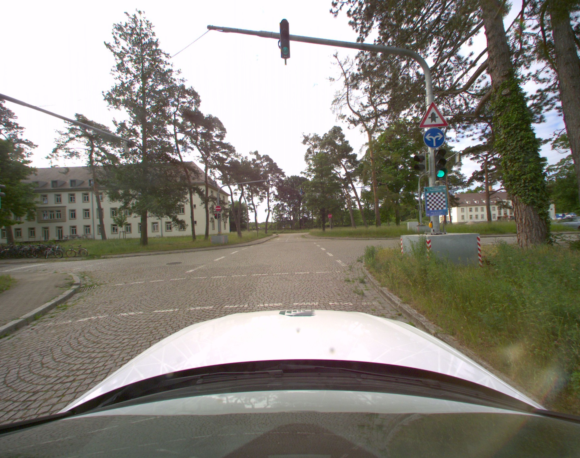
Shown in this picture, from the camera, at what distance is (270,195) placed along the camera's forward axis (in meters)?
54.4

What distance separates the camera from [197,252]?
16.6 metres

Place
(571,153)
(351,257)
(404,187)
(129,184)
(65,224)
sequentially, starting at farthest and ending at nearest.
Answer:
1. (65,224)
2. (404,187)
3. (129,184)
4. (351,257)
5. (571,153)

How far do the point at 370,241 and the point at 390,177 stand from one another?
10.4 meters

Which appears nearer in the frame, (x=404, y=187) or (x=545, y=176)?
(x=545, y=176)

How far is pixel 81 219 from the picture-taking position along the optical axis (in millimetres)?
46844

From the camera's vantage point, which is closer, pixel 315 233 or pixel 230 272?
pixel 230 272

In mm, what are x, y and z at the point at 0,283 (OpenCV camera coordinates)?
(-9344, 1762, 6912)

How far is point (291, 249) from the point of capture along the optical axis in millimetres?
15538

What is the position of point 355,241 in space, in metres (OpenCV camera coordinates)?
(5.88, 1.32, 20.85)

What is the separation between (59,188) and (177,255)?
54.2m

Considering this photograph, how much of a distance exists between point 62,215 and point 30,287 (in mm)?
57684

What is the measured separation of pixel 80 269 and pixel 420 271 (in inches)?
601

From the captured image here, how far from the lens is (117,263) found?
484 inches

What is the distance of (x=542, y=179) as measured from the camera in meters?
6.56

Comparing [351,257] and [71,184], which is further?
[71,184]

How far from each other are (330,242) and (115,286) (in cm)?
1673

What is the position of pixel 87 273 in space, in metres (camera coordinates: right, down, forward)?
(-9.40, 2.05, 9.86)

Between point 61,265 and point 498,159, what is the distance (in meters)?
21.7

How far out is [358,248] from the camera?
1424 centimetres

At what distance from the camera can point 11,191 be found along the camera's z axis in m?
19.1

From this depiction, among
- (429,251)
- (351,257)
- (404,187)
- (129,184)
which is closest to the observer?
(429,251)

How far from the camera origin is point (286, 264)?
8986 mm
